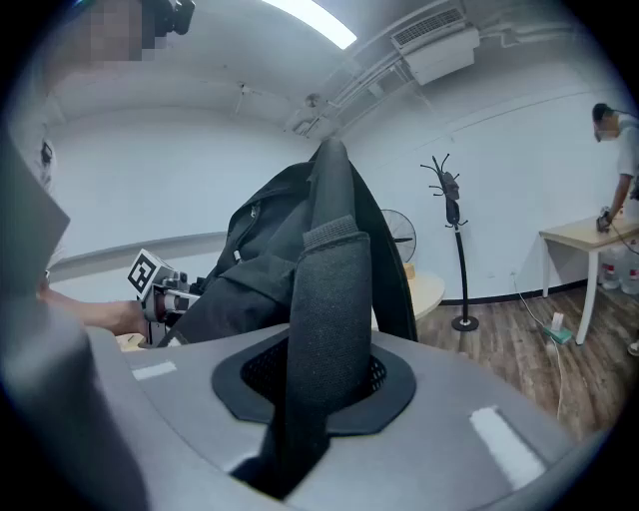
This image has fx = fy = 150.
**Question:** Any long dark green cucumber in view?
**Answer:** no

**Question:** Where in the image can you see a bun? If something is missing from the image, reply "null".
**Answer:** null

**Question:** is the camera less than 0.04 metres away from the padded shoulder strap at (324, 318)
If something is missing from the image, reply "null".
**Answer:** no

